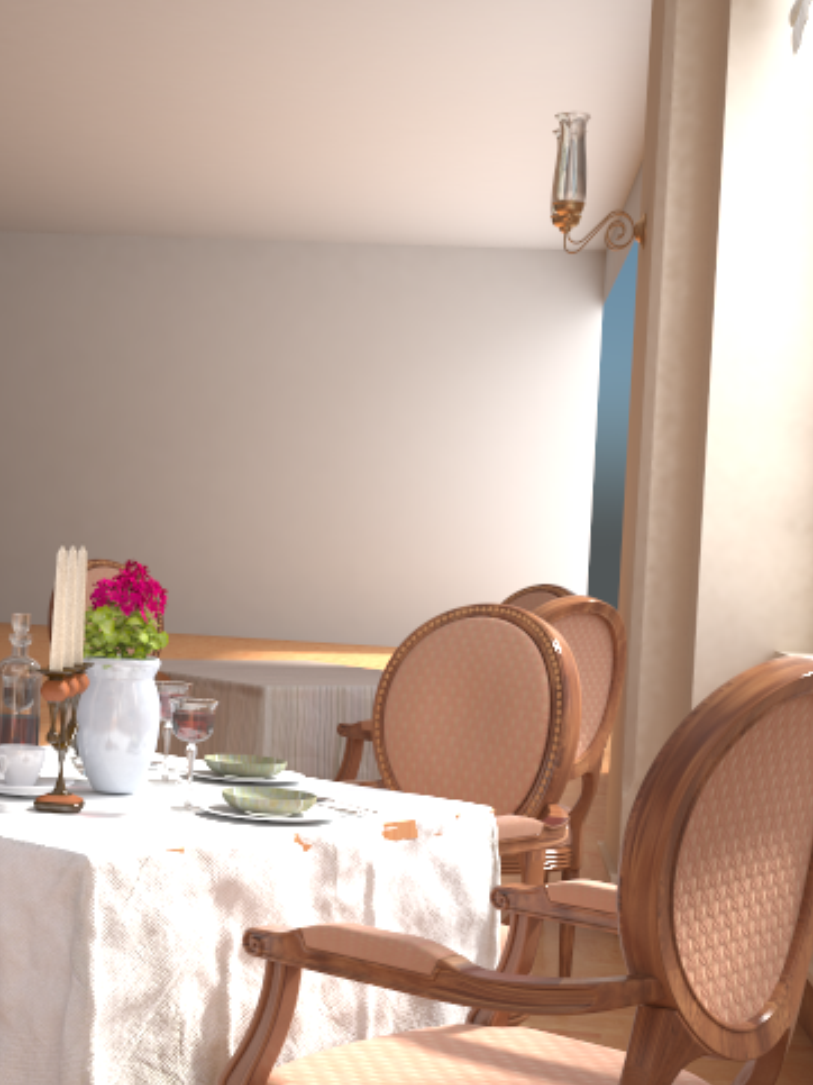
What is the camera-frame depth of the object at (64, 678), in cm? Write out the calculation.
Edge pixels: (69, 546), (57, 812)
True size across the view ~ 32.2 cm
Size in the image = sqrt((69 - 57)**2 + (812 - 546)**2) = 266 px
Focal length ~ 1990 px
Distance from the camera = focal length * true size / size in the image = 1990 * 32.2 / 266 = 240.9 cm
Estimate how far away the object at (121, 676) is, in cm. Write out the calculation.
Edge pixels: (132, 560), (113, 794)
True size across the view ~ 30.5 cm
Size in the image = sqrt((132 - 113)**2 + (794 - 560)**2) = 235 px
Distance from the camera = focal length * true size / size in the image = 1990 * 30.5 / 235 = 258.3 cm
